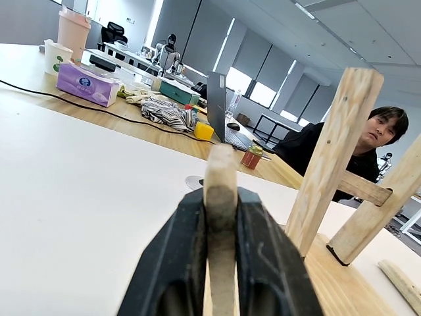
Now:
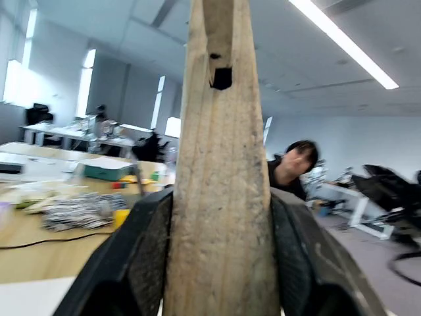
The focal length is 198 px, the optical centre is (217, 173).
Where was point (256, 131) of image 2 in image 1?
moved
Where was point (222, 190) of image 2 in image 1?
moved
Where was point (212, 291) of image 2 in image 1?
moved
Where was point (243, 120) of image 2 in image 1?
moved
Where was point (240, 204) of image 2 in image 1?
moved
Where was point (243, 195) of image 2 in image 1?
moved
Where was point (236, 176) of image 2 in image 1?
moved
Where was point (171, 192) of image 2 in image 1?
on the gripper
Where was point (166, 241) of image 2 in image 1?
on the gripper
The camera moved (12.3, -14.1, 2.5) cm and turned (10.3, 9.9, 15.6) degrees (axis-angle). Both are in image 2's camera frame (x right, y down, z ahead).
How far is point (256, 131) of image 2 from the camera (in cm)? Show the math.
Match in image 1: it moved, so can't triangulate
Depth ~ 8.9 cm
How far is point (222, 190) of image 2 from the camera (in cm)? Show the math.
Match in image 1: it moved, so can't triangulate
Depth ~ 8.0 cm
